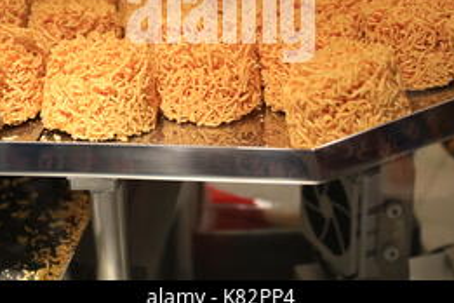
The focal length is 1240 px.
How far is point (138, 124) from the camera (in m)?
0.927
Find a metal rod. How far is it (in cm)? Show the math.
Pixel: (110, 234)
Opposite edges: (108, 190), (112, 279)
Size in the image = sqrt((112 - 108)^2 + (279 - 190)^2) = 89 px
True size: about 7.4 cm
Distance = focal length * true size / size in the image = 1240 * 7.4 / 89 = 103.1 cm
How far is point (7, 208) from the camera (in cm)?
114.3
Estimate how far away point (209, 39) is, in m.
0.968
